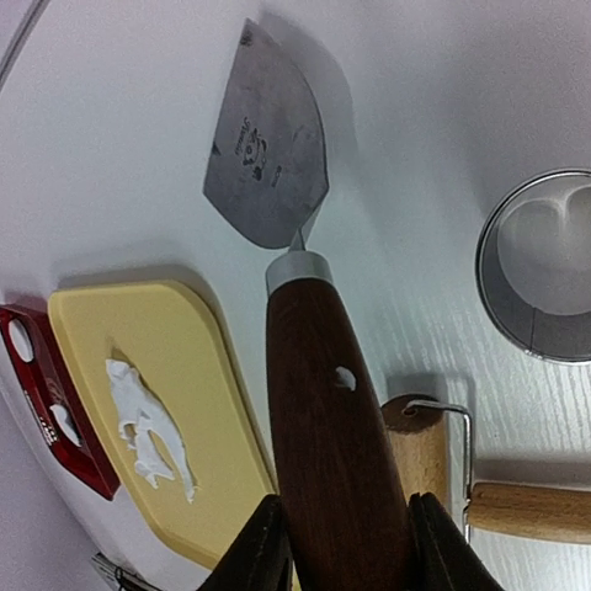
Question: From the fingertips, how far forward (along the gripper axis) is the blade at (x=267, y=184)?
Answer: 10.4 centimetres.

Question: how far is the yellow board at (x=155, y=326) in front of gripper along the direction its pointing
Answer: 16.3 centimetres.

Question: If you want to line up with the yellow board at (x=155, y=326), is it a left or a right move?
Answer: Left.

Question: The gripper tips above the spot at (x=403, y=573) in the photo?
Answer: Yes.

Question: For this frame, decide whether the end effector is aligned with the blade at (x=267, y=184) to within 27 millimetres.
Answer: No.

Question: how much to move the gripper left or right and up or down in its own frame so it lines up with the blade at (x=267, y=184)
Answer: 3.6 centimetres to the left; 5.5 centimetres up.

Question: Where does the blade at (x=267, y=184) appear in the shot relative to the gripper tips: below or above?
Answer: Above.

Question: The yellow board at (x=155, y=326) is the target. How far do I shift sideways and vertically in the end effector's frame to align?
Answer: 13.3 centimetres to the left; 4.6 centimetres down.

